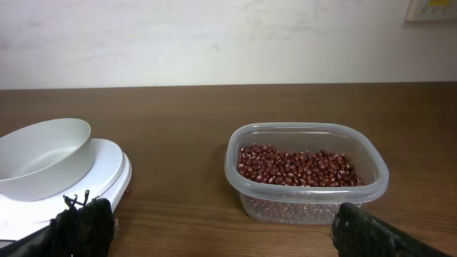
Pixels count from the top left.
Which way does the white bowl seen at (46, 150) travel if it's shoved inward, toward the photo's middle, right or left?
right
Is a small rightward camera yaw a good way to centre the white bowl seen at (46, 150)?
no
